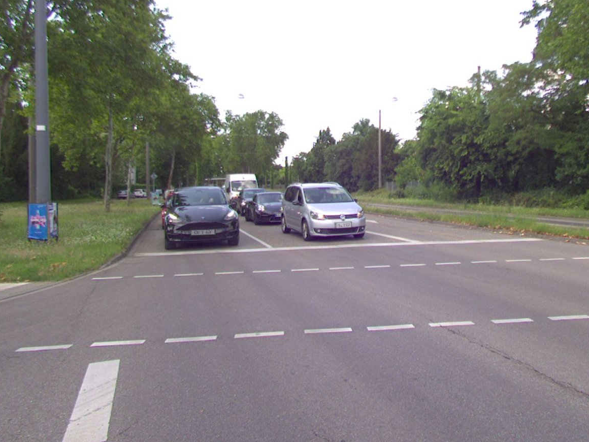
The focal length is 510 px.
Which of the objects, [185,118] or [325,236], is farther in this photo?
[185,118]

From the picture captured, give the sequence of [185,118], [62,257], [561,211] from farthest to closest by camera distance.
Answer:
[185,118]
[561,211]
[62,257]

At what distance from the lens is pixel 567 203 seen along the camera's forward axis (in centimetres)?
2842

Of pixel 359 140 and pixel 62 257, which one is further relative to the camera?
pixel 359 140

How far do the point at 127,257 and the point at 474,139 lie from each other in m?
26.5

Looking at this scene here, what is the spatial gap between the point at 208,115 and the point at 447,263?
37.7 meters

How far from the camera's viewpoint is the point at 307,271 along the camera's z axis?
939 cm

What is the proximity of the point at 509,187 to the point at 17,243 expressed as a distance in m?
32.9

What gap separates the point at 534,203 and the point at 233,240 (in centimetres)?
2348

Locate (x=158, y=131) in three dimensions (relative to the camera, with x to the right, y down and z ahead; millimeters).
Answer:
(-12061, -7796, 46416)

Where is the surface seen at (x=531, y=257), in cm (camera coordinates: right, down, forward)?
(485, 74, 1001)

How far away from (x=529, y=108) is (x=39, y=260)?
2547 centimetres

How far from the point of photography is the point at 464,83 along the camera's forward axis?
3658 cm

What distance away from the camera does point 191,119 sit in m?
43.7

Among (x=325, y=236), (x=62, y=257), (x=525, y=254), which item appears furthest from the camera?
(x=325, y=236)

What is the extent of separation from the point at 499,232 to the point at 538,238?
5.67 feet

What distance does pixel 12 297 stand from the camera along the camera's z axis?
8165 millimetres

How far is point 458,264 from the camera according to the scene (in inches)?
367

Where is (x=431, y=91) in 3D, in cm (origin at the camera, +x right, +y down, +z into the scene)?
(1018, -930, 3616)

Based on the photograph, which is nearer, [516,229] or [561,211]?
[516,229]

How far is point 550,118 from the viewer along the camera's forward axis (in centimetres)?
3514

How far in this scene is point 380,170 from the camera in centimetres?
6552

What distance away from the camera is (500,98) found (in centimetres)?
3063
